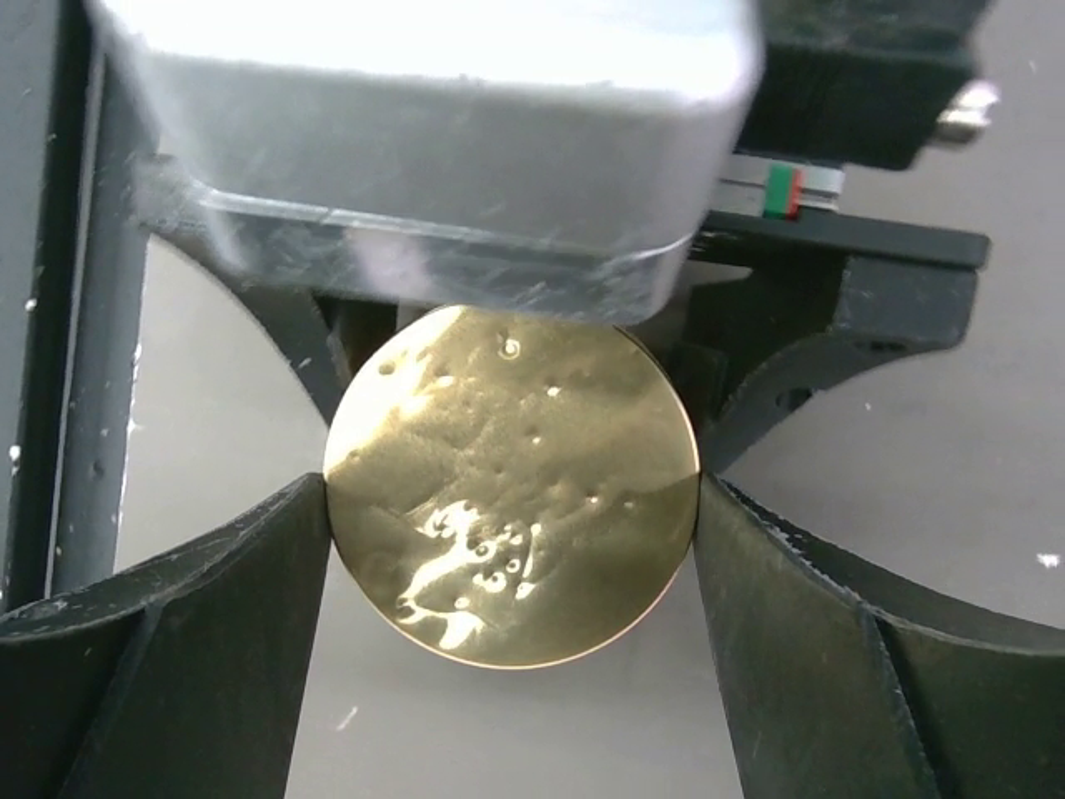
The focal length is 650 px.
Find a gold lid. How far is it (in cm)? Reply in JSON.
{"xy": [511, 458], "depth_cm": 13.9}
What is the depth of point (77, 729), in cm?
6.3
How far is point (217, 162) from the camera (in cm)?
4.5
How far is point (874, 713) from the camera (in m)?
0.072
